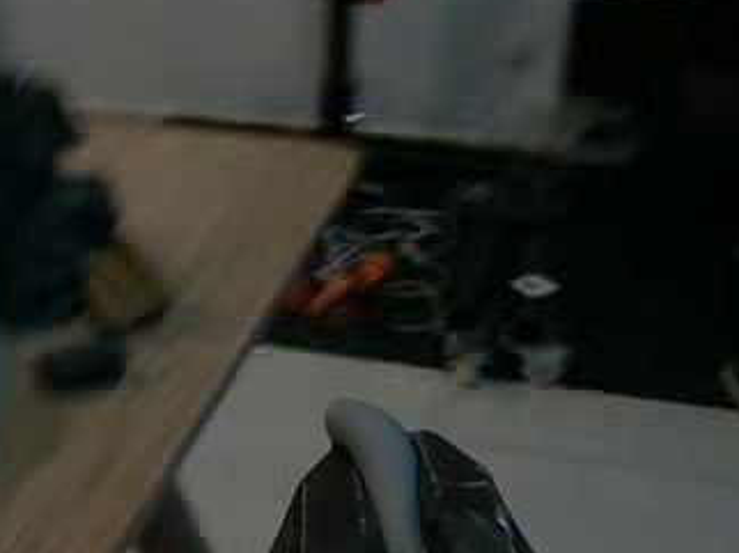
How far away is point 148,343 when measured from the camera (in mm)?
358

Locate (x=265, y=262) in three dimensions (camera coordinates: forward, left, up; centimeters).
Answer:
(41.4, 4.6, 0.6)

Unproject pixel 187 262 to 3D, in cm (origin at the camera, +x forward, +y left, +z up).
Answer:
(41.1, 8.0, 0.6)

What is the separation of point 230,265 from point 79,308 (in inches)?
2.85

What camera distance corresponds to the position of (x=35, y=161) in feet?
1.231

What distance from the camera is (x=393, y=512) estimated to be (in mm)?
86

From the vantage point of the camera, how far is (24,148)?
37.1cm

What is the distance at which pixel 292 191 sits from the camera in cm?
47.7

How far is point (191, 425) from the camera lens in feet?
1.058

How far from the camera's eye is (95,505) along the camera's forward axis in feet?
0.944

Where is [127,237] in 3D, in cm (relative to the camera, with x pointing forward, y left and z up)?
(42.6, 11.0, 1.8)

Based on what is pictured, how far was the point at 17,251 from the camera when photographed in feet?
1.197

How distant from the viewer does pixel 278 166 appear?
0.501 meters
